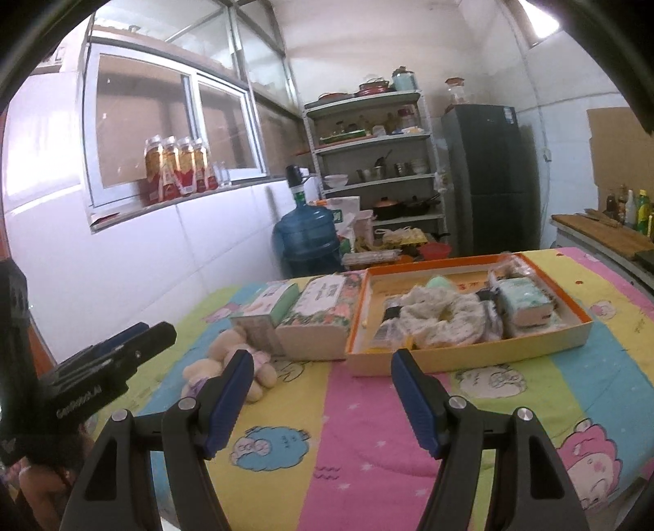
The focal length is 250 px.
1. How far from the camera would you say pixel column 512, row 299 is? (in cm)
Estimated at 21.8 centimetres.
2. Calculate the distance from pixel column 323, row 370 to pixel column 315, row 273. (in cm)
About 89.7 centimetres, straight-line.
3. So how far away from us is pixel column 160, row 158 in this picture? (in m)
I'd estimate 0.467 metres.
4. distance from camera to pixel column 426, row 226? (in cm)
Roughly 200.7 centimetres from the viewpoint.
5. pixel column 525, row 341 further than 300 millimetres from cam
no
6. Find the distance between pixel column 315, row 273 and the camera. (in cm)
It's 116.2 centimetres away.
